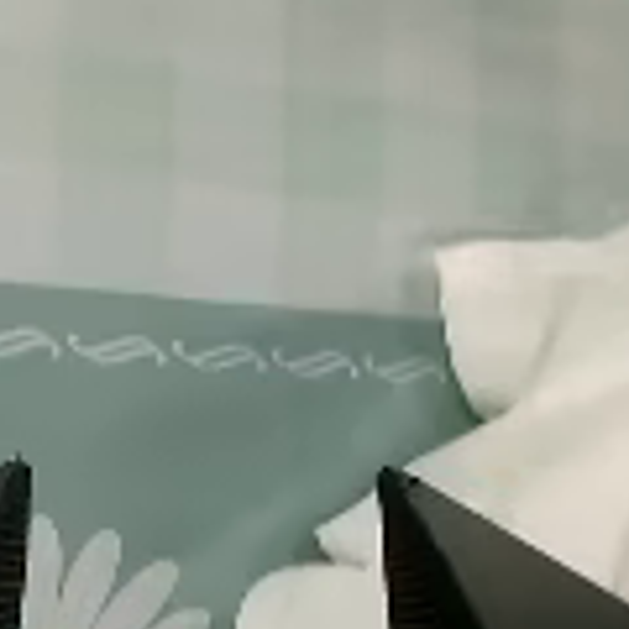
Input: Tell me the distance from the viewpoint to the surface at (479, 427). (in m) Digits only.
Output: 0.440
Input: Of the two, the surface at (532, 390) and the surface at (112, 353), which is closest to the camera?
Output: surface at (112, 353)
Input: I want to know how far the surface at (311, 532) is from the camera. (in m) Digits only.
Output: 0.405
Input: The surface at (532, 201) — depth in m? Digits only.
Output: 0.464
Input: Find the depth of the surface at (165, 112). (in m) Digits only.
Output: 0.402
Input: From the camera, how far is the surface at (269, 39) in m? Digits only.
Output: 0.423
